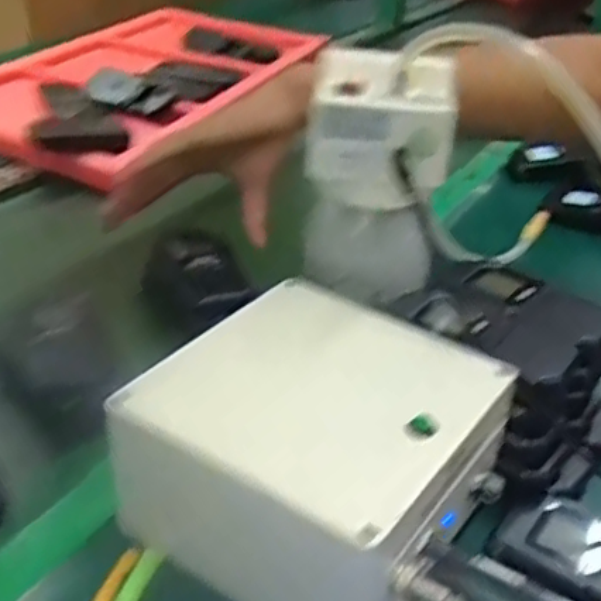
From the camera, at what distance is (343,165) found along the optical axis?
48.6 cm

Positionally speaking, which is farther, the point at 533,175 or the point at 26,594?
the point at 533,175

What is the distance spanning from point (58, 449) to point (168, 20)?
2.867 feet

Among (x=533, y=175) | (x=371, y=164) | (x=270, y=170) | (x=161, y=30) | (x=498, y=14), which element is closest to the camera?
(x=371, y=164)

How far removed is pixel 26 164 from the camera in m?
0.86

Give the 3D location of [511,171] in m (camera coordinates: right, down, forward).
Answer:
(0.245, -0.150, 0.940)

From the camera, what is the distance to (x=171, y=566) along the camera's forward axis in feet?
1.40

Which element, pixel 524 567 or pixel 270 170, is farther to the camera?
pixel 270 170

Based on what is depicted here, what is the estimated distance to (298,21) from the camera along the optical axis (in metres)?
1.73

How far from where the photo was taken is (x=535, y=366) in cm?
47.1

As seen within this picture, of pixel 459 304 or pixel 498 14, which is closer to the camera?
pixel 459 304

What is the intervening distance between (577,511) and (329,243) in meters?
0.23

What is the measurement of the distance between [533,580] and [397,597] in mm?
104

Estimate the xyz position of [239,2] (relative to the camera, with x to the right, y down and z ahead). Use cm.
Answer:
(-12.3, -60.4, 166.3)

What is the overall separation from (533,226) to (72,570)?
0.55 meters

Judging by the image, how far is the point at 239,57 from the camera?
1146mm

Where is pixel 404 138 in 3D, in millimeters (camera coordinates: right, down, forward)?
(60, -93, 468)

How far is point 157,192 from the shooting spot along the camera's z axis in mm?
670

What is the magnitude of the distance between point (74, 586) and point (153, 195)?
336mm

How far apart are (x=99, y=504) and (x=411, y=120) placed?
28.4 centimetres

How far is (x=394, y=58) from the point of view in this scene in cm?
47.3

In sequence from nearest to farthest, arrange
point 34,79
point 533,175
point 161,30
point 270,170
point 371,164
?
1. point 371,164
2. point 270,170
3. point 533,175
4. point 34,79
5. point 161,30

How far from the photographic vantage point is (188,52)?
45.00 inches
